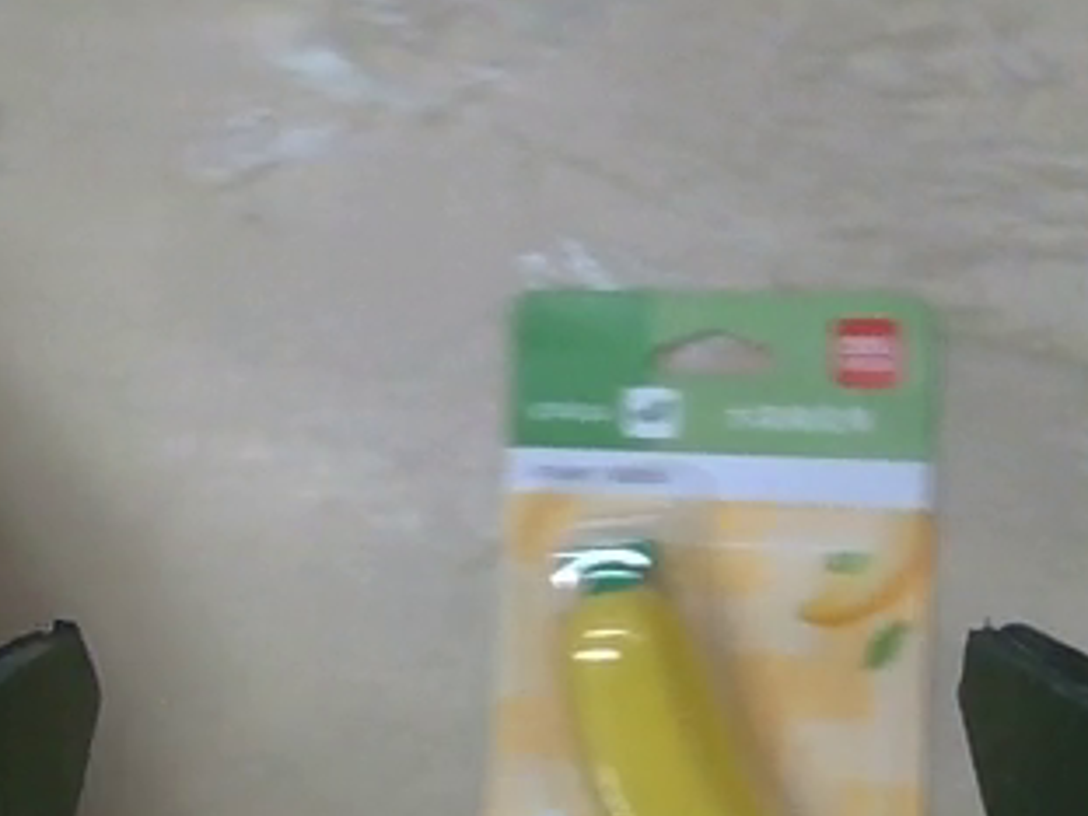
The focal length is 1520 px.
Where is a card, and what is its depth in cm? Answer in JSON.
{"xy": [725, 688], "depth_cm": 26.4}
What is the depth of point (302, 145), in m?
0.30
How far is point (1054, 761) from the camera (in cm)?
12.1
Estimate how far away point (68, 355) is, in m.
0.31
